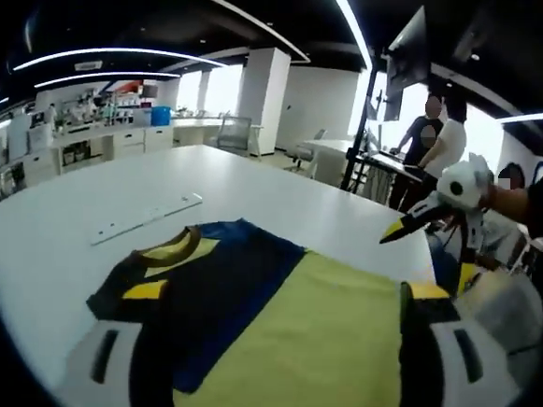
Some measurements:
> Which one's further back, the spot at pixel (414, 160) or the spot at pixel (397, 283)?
spot at pixel (414, 160)
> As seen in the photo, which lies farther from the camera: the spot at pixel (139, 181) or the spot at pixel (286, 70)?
spot at pixel (286, 70)
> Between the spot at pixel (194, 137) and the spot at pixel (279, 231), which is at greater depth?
spot at pixel (194, 137)
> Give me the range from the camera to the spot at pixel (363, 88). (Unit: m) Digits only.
3.71
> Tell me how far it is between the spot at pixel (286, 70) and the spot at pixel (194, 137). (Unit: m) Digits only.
2.80
